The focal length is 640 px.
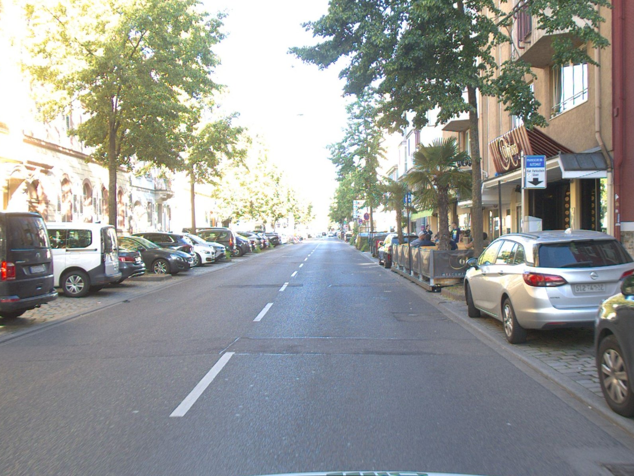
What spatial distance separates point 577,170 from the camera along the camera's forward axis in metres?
16.3

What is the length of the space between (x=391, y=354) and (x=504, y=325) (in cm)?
300

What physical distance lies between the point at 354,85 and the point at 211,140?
19.5m

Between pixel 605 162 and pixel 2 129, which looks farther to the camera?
pixel 2 129

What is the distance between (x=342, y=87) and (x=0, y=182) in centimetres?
1534

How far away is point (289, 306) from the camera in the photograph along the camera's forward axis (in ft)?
42.9

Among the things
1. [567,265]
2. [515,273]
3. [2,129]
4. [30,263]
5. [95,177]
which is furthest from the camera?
[95,177]

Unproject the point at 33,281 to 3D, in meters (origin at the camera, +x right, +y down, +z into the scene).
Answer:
(-4.97, 0.72, 11.46)

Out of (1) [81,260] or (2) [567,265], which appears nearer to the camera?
(2) [567,265]

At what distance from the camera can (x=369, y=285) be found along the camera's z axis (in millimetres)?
18351

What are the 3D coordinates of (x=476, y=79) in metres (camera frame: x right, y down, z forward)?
(3.41, -3.23, 13.54)

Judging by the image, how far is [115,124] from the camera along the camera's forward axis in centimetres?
2250

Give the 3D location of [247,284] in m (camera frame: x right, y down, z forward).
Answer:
(-2.08, 1.32, 19.25)

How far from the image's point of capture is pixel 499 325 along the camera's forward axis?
1018 cm

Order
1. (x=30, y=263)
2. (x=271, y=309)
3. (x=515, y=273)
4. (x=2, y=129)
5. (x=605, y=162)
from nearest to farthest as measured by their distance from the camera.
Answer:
(x=515, y=273)
(x=30, y=263)
(x=271, y=309)
(x=605, y=162)
(x=2, y=129)

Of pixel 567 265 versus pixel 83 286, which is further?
pixel 83 286

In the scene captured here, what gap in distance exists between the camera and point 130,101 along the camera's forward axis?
20943 millimetres

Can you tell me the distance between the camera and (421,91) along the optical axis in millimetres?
16816

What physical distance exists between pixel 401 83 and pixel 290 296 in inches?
210

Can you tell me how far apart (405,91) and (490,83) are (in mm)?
3125

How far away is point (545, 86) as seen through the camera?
21356mm

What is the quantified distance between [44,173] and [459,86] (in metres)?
20.7

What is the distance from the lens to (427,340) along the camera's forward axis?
8.92m
